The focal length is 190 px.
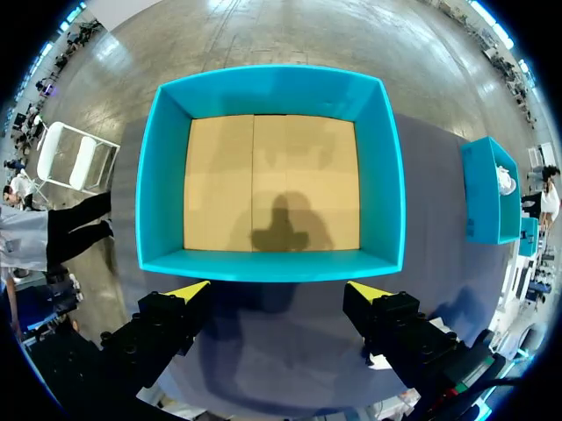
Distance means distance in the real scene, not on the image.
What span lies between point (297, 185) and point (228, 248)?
0.18 m

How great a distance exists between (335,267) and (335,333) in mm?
239

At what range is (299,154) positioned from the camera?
34.5cm

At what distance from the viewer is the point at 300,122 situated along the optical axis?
34.4 centimetres

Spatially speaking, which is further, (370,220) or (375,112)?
(370,220)

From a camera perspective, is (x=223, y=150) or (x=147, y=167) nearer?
(x=147, y=167)

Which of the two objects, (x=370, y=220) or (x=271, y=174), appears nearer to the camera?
(x=370, y=220)

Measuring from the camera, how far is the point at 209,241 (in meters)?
0.34

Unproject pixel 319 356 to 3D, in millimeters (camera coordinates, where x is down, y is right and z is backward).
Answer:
(343, 96, -347)

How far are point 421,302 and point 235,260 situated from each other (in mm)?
481

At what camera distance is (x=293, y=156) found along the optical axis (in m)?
0.34

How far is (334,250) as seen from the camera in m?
0.35

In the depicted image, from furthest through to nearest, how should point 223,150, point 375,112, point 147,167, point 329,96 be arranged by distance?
point 223,150 → point 329,96 → point 375,112 → point 147,167

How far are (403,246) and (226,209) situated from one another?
0.31 m

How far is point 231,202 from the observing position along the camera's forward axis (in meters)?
0.34

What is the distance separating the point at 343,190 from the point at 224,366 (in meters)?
0.51

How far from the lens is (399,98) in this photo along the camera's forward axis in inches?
13.79

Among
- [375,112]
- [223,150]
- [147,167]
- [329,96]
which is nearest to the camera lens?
[147,167]

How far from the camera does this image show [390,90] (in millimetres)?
350

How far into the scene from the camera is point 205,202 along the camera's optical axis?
34.4cm

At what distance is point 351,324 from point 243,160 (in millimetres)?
427

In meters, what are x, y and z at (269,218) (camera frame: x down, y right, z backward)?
(0.007, -0.019, -0.345)

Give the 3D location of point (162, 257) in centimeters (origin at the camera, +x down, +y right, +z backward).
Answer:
(7.1, -19.4, -26.0)
